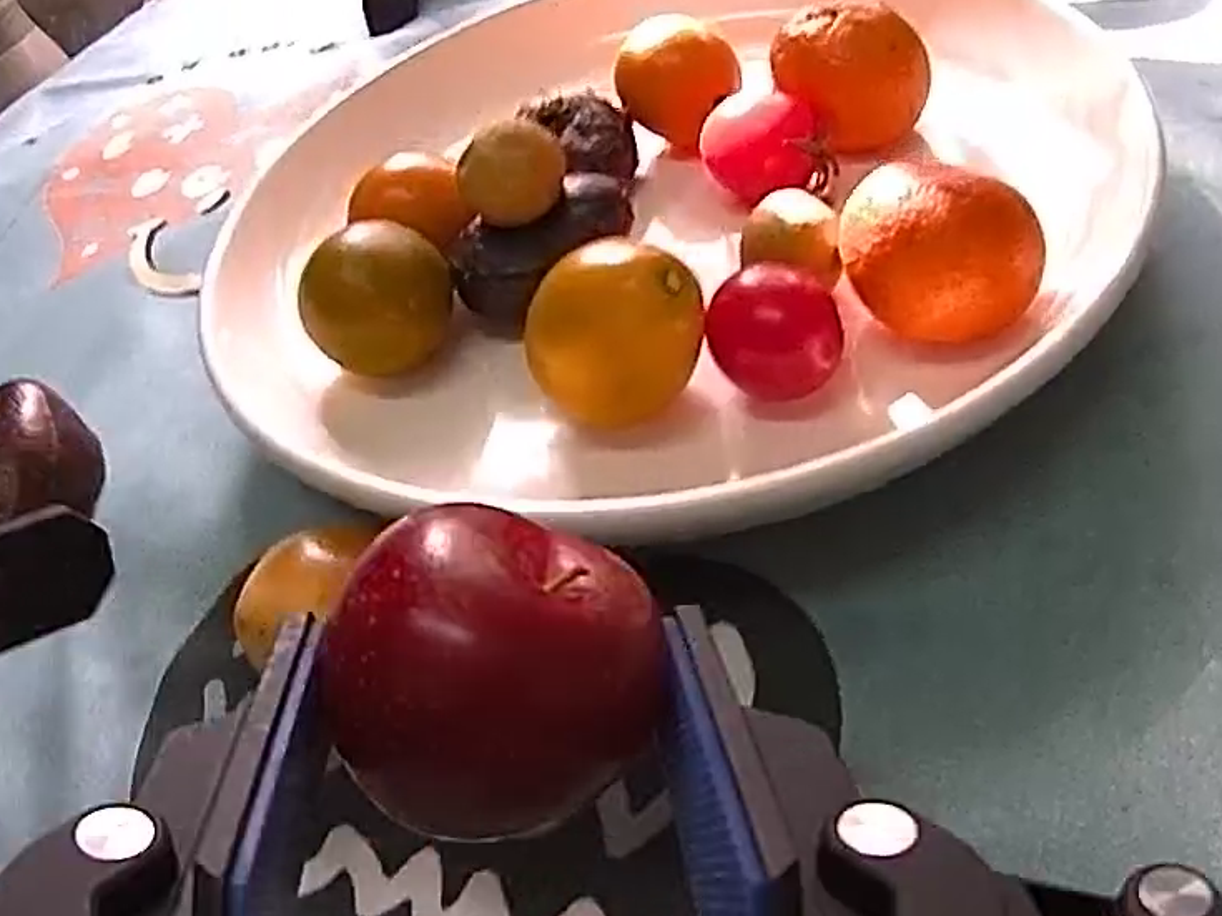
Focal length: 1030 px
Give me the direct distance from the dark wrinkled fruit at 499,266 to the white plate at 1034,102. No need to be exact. About 6 in.
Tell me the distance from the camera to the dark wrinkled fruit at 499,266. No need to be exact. The depth is 10 in.
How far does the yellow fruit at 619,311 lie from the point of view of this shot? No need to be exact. The depth is 8 in.
